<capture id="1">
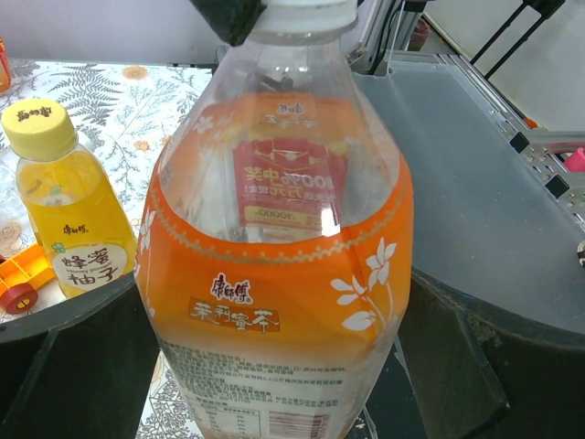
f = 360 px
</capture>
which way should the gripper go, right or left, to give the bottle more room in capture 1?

Right

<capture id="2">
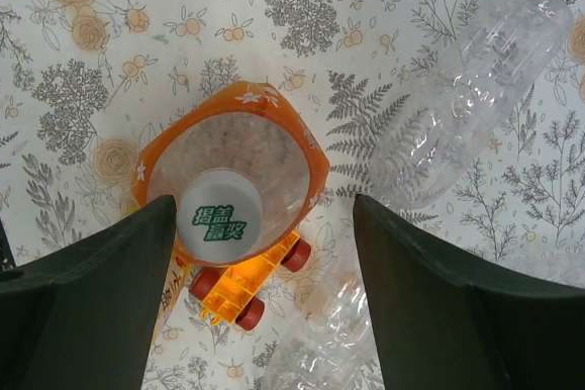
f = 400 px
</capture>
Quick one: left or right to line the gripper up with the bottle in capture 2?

Right

